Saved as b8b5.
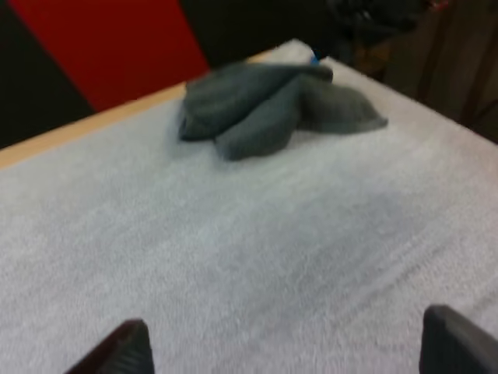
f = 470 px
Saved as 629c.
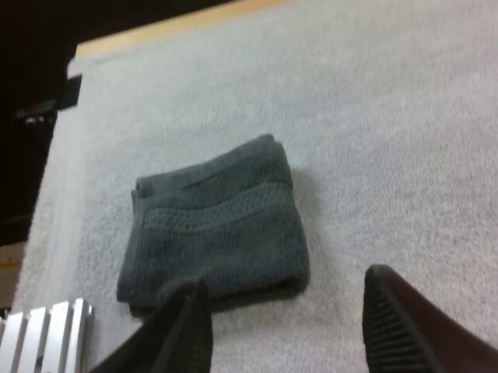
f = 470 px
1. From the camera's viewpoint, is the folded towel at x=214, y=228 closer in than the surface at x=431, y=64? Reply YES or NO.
YES.
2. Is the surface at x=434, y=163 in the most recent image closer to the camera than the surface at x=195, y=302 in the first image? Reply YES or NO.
YES.
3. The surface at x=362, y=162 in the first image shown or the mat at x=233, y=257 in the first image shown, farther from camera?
The surface at x=362, y=162 in the first image shown.
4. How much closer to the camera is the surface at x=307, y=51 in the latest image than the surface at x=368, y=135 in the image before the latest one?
11.8 cm.
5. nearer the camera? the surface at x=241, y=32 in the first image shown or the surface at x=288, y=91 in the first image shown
The surface at x=288, y=91 in the first image shown.
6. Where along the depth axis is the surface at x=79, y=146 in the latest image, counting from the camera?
Approx. 47.5 cm.
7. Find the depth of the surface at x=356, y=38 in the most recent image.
Approx. 45.4 cm.
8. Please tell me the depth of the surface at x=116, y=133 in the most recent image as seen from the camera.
Approx. 47.1 cm.
